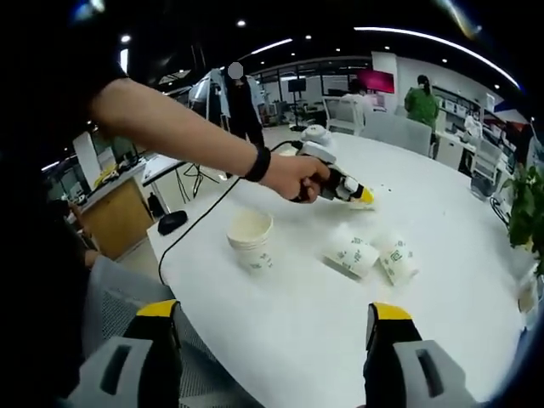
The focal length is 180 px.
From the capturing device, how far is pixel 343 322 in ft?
0.715

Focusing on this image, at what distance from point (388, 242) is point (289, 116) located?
16.750 ft

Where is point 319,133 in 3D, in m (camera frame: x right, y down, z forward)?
(0.086, -0.151, 0.295)

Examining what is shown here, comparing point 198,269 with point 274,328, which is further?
point 198,269

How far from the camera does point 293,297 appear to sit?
0.876 feet

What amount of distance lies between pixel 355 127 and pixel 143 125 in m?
1.854

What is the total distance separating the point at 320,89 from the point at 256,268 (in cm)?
521.2

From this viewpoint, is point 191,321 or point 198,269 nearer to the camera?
point 191,321

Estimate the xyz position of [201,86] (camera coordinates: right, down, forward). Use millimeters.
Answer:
(-249, -456, 467)

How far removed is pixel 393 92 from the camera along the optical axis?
167.5 cm

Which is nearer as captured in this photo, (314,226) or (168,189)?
(314,226)

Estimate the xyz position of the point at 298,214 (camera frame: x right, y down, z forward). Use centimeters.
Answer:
(6.5, -0.4, 43.2)

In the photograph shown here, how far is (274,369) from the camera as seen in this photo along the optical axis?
0.177m

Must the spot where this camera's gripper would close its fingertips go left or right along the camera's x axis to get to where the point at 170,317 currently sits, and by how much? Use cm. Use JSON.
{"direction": "left", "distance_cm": 6.5}

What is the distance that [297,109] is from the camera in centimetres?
400.6

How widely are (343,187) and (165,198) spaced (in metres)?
2.425

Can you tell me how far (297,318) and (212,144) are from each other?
277 mm

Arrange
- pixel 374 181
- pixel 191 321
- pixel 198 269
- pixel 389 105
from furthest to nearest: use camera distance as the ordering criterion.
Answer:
pixel 389 105 > pixel 374 181 > pixel 198 269 > pixel 191 321

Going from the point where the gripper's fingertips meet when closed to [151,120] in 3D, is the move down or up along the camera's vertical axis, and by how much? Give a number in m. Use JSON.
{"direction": "up", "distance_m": 0.180}

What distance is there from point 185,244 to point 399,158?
3.049 ft

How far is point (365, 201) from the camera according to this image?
34.3 cm

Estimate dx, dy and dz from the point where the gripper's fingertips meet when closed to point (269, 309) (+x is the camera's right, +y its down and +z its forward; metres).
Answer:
(-0.015, 0.093, 0.128)

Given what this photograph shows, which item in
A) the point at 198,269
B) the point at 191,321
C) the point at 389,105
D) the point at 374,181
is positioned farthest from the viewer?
the point at 389,105

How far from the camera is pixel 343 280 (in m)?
0.276

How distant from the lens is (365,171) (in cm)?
57.8

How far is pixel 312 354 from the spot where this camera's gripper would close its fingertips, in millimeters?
155

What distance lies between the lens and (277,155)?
0.259 meters
